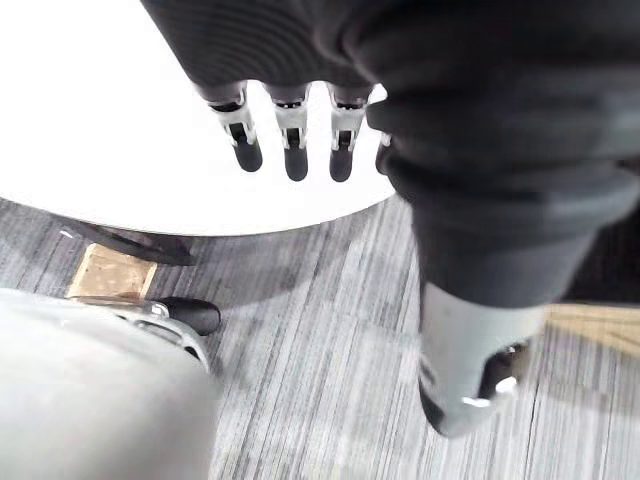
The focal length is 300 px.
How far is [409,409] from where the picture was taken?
0.642 metres

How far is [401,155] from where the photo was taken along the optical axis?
0.219 ft

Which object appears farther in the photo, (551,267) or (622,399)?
(622,399)

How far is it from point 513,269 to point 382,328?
0.619m

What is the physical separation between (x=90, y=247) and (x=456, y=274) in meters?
0.665

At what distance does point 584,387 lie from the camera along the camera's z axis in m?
0.776

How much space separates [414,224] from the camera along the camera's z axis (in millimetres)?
73

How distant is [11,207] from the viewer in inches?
20.20

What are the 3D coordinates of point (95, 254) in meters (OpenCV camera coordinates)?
(-0.421, 0.010, 0.549)

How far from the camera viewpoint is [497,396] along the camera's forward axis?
8.3 centimetres

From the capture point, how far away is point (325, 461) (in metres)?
0.586

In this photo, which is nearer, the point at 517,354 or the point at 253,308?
the point at 517,354

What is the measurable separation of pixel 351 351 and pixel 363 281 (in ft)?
0.485

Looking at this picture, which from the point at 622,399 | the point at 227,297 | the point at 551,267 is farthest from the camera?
the point at 622,399

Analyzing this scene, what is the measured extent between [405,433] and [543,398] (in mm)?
380

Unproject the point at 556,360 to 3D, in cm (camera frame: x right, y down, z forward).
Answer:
(57.6, 28.1, 76.1)

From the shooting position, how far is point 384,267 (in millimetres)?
670
